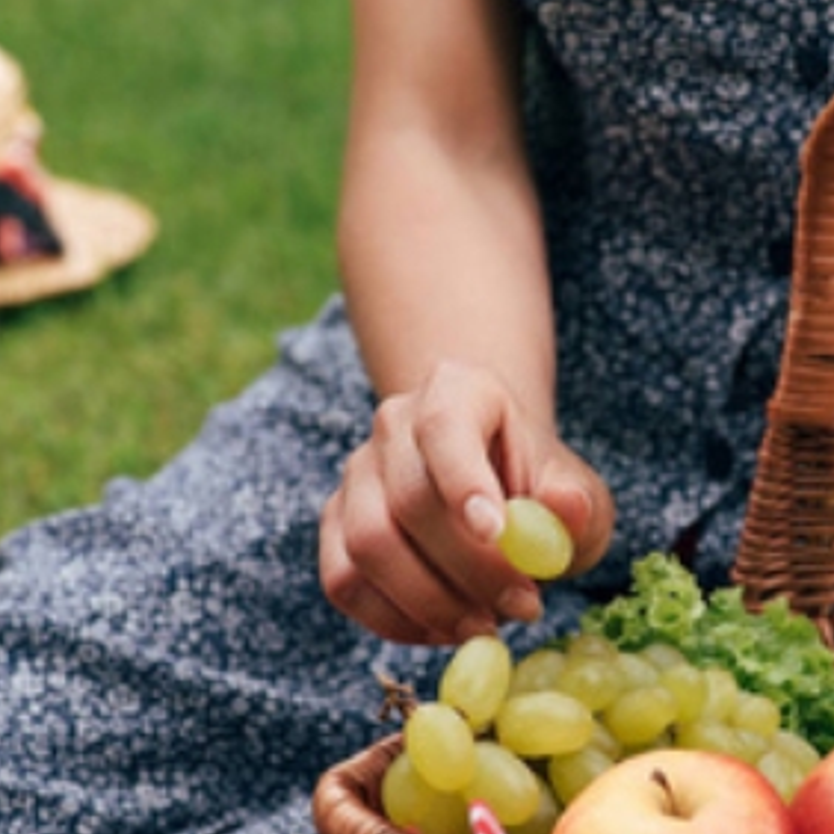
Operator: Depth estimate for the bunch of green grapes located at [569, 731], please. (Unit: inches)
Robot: roughly 50.6 in
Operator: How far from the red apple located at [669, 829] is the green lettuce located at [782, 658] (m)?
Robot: roughly 0.160 m
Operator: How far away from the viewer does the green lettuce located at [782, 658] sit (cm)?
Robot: roughly 138.1 cm
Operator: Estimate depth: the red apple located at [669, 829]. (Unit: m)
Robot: roughly 1.232 m
